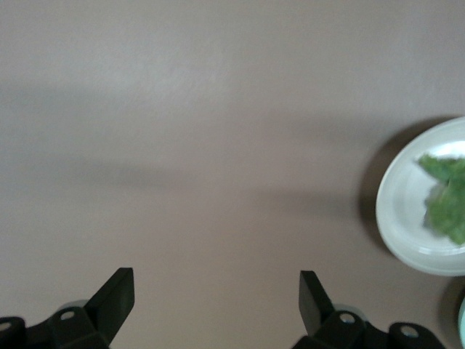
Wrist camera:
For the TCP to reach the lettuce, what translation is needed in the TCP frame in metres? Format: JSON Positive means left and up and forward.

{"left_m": -0.273, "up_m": 0.023, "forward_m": 0.183}

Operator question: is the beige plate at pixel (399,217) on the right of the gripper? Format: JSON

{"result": true}

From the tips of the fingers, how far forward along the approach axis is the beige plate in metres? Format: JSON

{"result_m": 0.194}

